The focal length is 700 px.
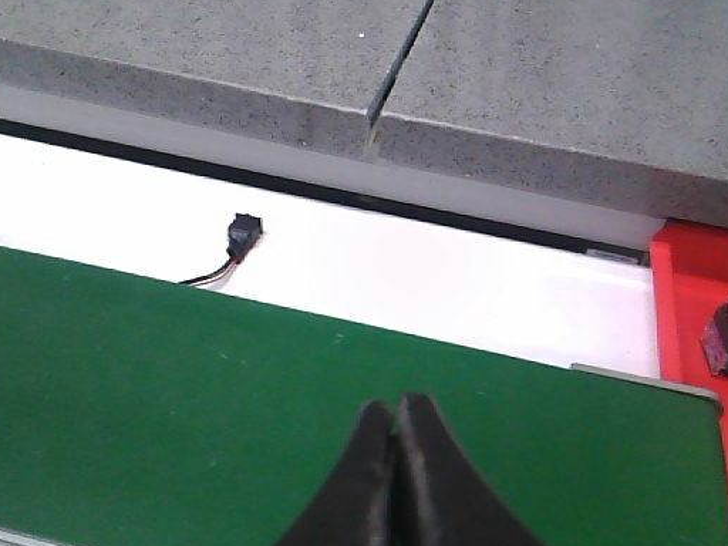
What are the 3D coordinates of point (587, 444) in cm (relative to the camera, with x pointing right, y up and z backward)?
(10.8, -8.2, -33.5)

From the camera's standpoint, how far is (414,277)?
0.51 m

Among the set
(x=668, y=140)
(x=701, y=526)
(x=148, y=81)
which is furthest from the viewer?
(x=148, y=81)

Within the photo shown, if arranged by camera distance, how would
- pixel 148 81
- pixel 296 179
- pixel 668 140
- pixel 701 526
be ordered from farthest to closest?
1. pixel 296 179
2. pixel 148 81
3. pixel 668 140
4. pixel 701 526

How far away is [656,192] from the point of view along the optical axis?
0.47 metres

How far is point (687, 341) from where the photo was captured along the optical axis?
470 millimetres

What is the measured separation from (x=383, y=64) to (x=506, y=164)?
0.13 meters

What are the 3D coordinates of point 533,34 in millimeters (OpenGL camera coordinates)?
(144, 202, -590)

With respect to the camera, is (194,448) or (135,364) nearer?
(194,448)

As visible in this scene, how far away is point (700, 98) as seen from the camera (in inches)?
20.70

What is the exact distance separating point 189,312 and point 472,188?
241 mm

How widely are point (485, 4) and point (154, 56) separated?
0.29 metres

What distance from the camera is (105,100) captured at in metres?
0.55

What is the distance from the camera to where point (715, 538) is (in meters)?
0.30

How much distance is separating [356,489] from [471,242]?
0.46 metres

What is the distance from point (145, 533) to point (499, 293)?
291 mm

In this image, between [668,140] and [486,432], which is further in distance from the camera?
[668,140]

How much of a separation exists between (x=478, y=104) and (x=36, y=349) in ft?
1.07

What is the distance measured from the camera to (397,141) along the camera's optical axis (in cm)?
49.8

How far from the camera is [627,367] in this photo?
45.6 centimetres

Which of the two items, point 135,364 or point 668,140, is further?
point 668,140

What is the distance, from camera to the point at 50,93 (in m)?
0.56

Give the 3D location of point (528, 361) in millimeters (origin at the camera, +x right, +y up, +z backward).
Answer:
(87, -47, -367)
